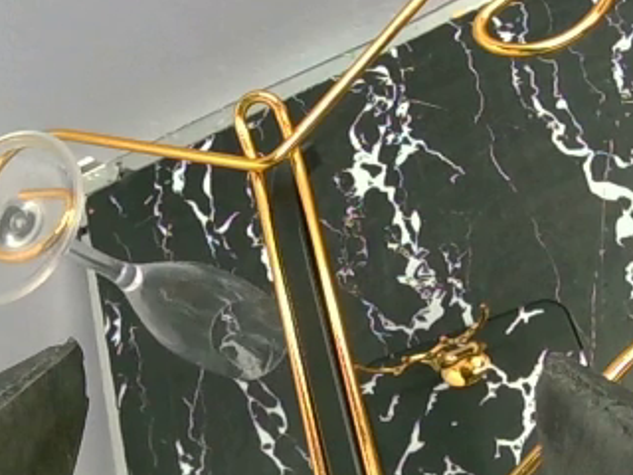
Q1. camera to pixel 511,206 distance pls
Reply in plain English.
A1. Relative to the camera, pixel 511,206 sits at a depth of 51.8 cm.

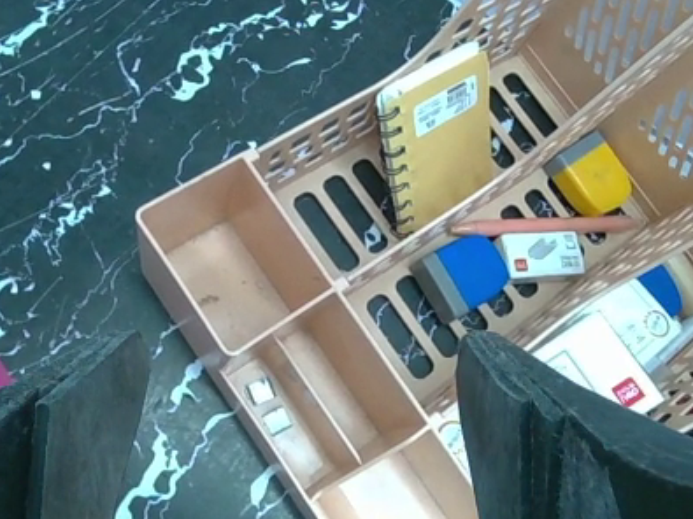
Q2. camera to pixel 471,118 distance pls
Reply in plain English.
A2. Relative to the camera, pixel 471,118 sits at a depth of 42.4 cm.

